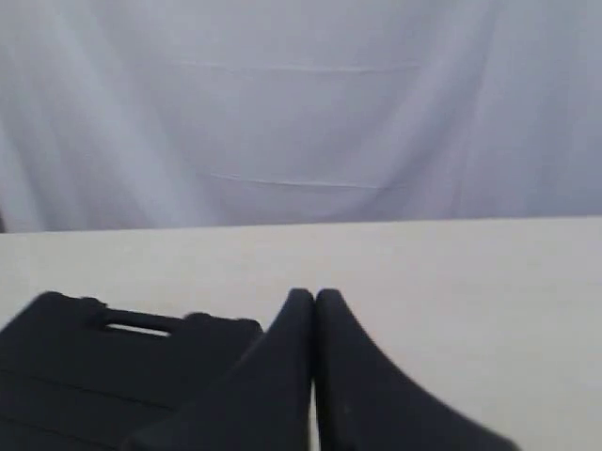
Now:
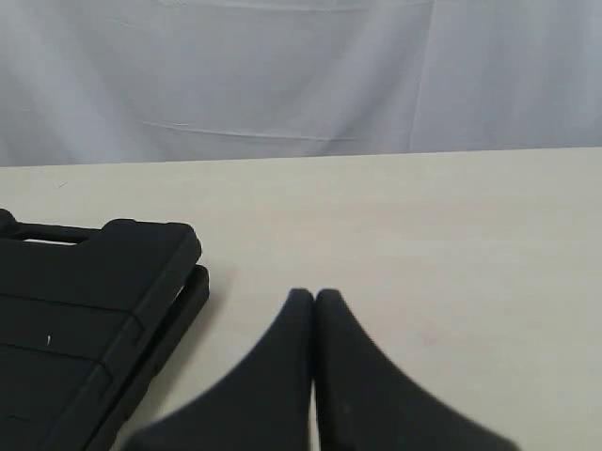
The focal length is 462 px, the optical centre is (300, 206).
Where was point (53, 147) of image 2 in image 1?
[122, 196]
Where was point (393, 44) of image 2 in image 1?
[444, 100]
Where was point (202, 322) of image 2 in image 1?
hidden
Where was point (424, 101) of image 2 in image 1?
[476, 153]
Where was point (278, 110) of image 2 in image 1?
[331, 161]
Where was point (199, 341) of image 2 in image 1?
hidden
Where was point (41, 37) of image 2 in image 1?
[115, 100]
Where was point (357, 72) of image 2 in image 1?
[408, 126]
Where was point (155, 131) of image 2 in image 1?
[215, 181]
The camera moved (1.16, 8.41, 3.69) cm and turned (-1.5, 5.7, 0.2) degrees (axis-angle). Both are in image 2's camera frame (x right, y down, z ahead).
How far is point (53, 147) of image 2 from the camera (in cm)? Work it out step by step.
Match in image 1: (122, 196)
Lens distortion: small
Corrected for the turn = (122, 196) rotated by (1.5, -5.7, -0.2) degrees = (67, 184)
Parallax in y = 184 - 147 = 37 px
Pixels from centre = 184 - 206 = -22 px
Depth = (focal length * move down - pixels from centre * move ahead) / parallax = (462 * 8.41 - (-22) * 3.69) / 37 = (3885.42 - (-81.18)) / 37 = 3966.6 / 37 = 107.2 cm
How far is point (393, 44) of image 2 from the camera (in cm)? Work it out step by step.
Match in image 1: (444, 100)
Lens distortion: small
Corrected for the turn = (444, 100) rotated by (1.5, -5.7, -0.2) degrees = (395, 90)
Parallax in y = 90 - 44 = 46 px
Pixels from centre = 90 - 206 = -116 px
Depth = (focal length * move down - pixels from centre * move ahead) / parallax = (462 * 8.41 - (-116) * 3.69) / 46 = (3885.42 - (-428.04)) / 46 = 4313.46 / 46 = 93.8 cm
